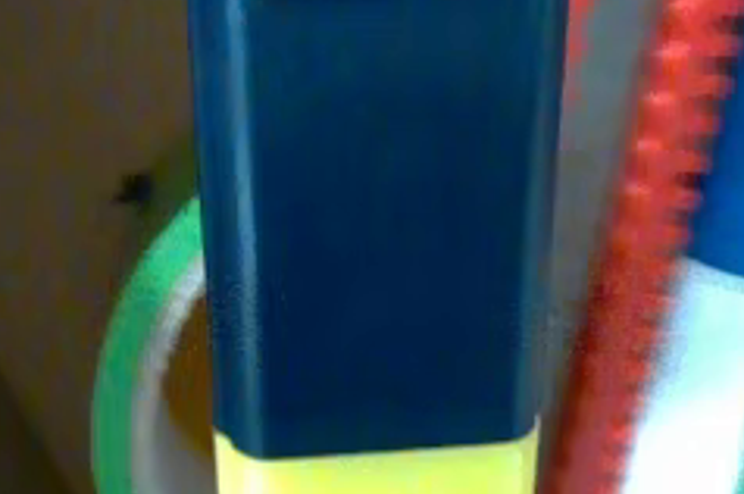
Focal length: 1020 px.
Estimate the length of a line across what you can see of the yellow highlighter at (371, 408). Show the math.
Real size ≈ 2.3 cm
Endpoints: (217, 408), (539, 408)
Size in pixels = 539 − 217 = 322 px
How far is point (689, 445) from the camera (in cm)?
11.7
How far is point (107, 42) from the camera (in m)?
0.15
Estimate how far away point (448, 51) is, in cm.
6.4
